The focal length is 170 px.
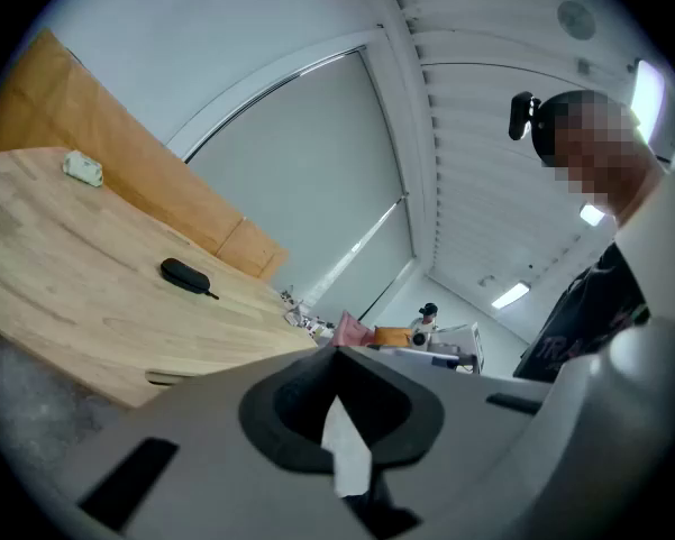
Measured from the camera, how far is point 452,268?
3.450 m

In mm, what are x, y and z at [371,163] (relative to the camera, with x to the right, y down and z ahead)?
(339, -1058, 1488)

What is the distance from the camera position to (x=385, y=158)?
1586mm

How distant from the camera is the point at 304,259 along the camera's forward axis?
155.6 cm

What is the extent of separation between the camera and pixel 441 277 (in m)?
3.745

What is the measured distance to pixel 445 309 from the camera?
338.5 centimetres

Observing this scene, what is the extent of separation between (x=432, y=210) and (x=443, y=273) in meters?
2.031

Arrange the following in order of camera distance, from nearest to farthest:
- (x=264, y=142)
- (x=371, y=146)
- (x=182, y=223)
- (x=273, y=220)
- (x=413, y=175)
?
(x=182, y=223) < (x=264, y=142) < (x=273, y=220) < (x=371, y=146) < (x=413, y=175)

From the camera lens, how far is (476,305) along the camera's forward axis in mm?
3110

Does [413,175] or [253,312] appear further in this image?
[413,175]

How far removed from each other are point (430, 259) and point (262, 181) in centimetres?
384.7

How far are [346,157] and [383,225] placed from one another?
1099 millimetres

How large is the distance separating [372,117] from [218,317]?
1.847 metres

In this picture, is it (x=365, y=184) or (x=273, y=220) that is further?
(x=365, y=184)

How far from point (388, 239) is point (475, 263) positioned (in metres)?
1.825

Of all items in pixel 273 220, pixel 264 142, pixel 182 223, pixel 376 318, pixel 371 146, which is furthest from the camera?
pixel 376 318

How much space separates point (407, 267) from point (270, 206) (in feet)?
10.645

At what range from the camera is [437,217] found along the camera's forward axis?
2593 millimetres

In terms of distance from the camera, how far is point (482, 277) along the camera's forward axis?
2709 millimetres

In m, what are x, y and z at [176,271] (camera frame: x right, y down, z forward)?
(-0.447, 0.007, 0.364)

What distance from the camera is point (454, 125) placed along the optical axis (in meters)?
1.167

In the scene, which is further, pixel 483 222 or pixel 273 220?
pixel 483 222

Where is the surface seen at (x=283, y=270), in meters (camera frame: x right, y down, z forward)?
(-0.474, 0.001, 1.446)
